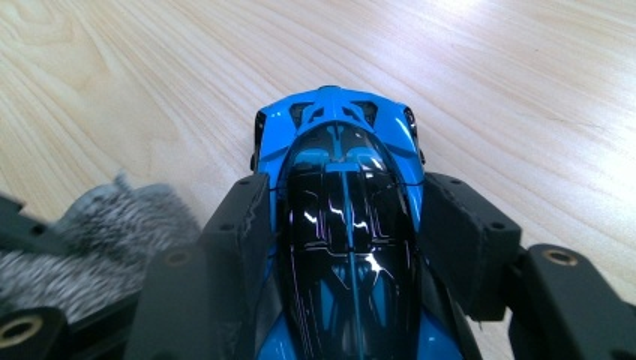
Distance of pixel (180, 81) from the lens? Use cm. 18.6
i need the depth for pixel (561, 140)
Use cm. 15.8
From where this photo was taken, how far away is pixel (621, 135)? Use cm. 15.9
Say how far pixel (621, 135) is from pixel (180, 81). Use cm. 23.2
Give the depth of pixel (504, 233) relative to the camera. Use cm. 6.3
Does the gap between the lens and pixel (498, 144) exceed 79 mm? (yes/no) Yes
